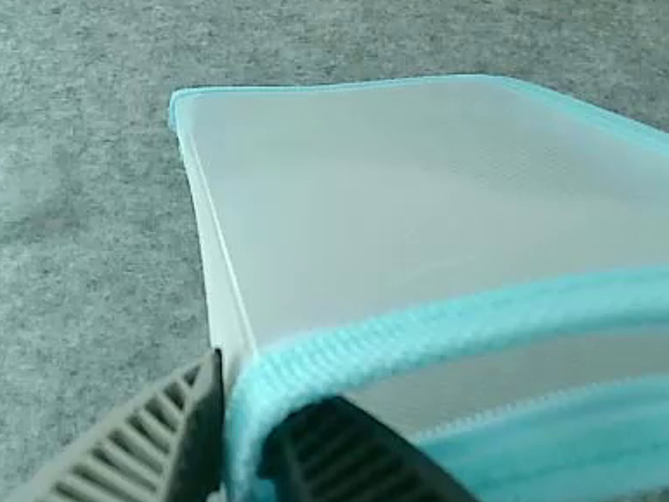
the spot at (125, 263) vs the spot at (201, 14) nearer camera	The spot at (125, 263)
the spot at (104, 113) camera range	11.4 inches
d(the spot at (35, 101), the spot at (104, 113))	1.1 inches
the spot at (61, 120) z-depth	11.3 inches
